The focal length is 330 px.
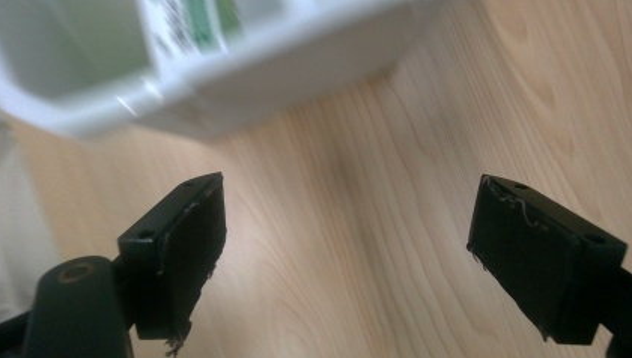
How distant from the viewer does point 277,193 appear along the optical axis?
0.722ft

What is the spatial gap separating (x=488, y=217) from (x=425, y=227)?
5.31 inches

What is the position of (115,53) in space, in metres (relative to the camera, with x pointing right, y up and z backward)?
(-0.125, 0.078, -0.202)

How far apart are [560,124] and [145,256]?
0.26 metres

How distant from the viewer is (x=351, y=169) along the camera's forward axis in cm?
22.1

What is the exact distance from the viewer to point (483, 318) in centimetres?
22.2

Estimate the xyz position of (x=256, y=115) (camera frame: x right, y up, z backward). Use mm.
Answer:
(-37, 40, -204)

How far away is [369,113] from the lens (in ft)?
0.72

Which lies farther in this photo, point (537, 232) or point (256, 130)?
point (256, 130)

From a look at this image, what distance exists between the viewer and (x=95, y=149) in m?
0.22

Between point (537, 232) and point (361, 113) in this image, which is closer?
point (537, 232)

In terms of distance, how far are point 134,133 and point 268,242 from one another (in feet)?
0.38

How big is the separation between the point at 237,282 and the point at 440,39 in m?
0.21

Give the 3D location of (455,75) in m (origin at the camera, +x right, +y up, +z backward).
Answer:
(0.094, 0.070, -0.221)

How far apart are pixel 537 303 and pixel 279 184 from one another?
16.7cm

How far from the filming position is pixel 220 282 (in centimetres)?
21.9

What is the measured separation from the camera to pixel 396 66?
0.22m

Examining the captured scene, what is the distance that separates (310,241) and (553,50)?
21.1cm

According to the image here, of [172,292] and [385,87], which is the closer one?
[172,292]

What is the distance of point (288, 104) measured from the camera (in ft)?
0.69

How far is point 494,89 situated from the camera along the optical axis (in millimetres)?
222
